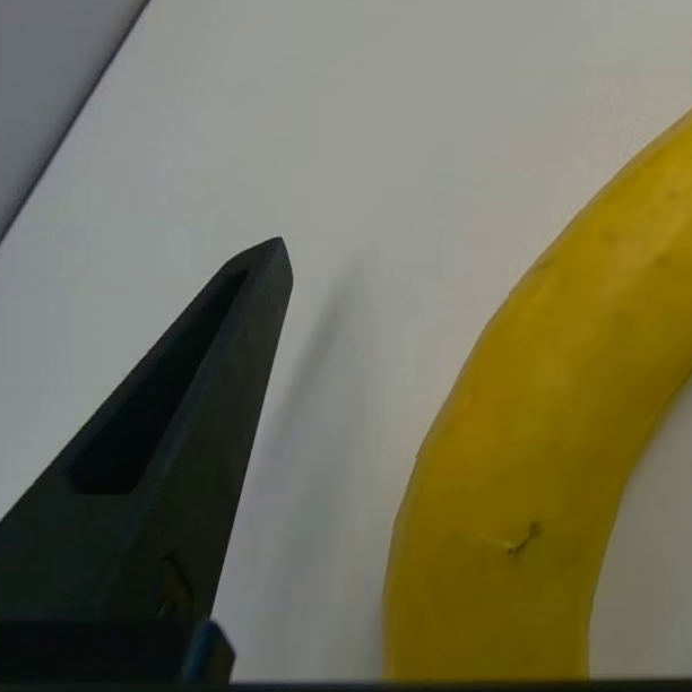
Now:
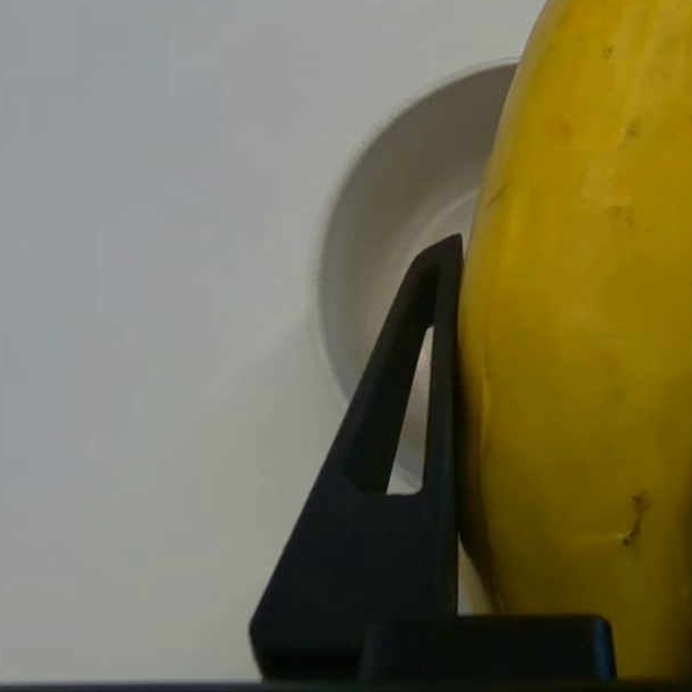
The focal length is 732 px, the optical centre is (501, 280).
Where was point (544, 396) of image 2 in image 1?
moved
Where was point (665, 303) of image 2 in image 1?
moved
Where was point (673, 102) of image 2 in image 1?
moved
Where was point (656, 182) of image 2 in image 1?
moved
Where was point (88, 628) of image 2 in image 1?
out of view
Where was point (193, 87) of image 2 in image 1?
out of view
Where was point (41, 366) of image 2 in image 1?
out of view
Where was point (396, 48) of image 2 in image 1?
out of view
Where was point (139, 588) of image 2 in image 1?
out of view
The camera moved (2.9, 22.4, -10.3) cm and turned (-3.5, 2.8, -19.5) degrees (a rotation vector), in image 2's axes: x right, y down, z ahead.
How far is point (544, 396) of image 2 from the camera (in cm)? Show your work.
Match in image 1: it moved, so can't triangulate
Depth by eye ≈ 8.2 cm
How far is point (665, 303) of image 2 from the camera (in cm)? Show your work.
Match in image 1: it moved, so can't triangulate
Depth by eye ≈ 8.3 cm
